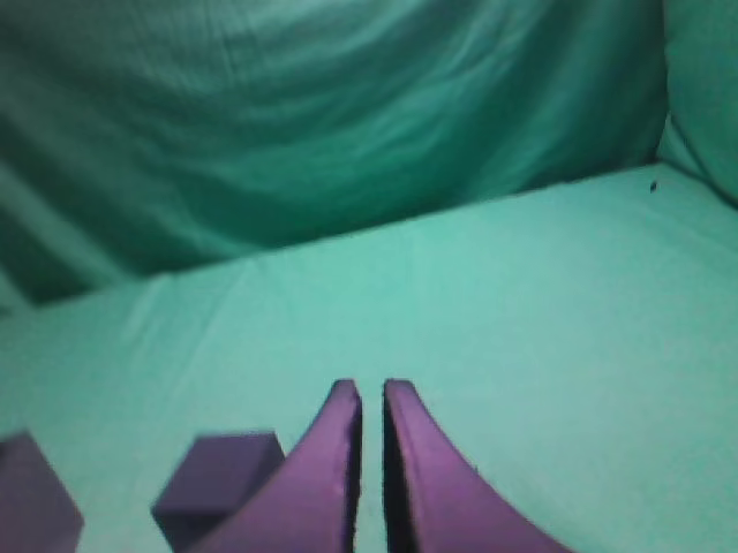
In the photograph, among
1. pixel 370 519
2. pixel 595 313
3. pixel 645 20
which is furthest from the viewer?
pixel 645 20

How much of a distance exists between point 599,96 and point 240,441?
51.6 centimetres

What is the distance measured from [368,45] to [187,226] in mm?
320

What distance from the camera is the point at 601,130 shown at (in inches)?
25.01

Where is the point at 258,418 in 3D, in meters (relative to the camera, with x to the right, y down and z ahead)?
(-0.088, 0.127, 0.443)

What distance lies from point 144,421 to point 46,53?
0.419m

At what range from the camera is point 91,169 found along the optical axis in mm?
689

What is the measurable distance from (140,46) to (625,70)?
518 mm

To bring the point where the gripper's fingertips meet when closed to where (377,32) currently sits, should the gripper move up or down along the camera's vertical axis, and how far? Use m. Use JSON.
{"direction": "up", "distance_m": 0.261}

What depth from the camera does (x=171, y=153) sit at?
676mm

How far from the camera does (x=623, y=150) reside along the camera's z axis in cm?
64.4

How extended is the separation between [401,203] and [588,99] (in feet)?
0.782

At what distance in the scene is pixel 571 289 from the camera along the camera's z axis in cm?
47.2

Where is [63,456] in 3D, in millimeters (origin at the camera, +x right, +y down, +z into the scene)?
(-255, 167, 472)

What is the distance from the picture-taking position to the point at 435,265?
1.901 ft

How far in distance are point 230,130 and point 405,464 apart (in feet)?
2.057

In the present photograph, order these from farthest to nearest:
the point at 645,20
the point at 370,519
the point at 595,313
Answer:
the point at 645,20
the point at 595,313
the point at 370,519

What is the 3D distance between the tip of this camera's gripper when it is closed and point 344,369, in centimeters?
35.3

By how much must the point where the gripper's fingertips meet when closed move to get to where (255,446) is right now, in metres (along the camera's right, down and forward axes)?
(-0.065, 0.083, 0.201)

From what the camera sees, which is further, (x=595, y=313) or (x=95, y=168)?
(x=95, y=168)

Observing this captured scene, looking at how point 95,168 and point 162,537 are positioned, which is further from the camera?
point 95,168

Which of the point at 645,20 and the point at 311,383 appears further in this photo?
the point at 645,20

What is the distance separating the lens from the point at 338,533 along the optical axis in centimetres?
6.6

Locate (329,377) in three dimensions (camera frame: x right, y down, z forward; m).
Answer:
(-0.035, 0.100, 0.464)

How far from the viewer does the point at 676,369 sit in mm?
362

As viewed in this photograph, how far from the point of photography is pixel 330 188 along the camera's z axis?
692 mm

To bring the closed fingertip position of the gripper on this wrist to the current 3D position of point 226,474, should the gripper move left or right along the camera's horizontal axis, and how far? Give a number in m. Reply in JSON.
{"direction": "left", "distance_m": 0.077}
